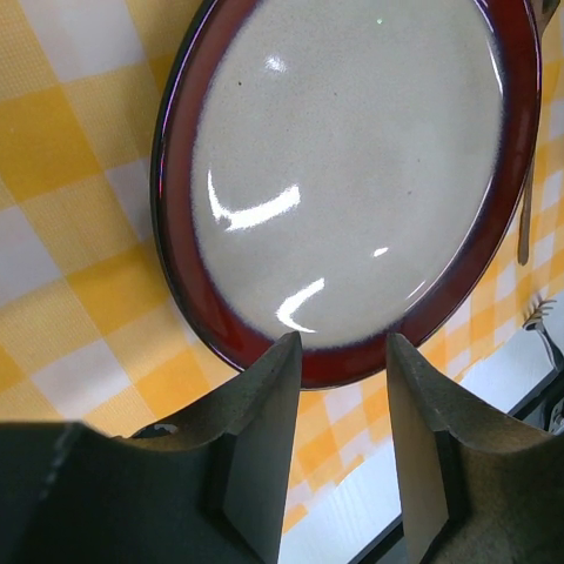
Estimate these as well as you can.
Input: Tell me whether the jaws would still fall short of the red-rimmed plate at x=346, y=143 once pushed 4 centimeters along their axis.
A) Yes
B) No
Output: A)
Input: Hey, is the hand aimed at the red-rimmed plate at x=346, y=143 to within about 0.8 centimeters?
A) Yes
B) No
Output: B)
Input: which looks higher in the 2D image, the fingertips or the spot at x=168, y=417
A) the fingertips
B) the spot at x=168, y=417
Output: A)
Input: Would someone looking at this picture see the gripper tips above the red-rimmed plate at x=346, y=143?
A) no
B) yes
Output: A)
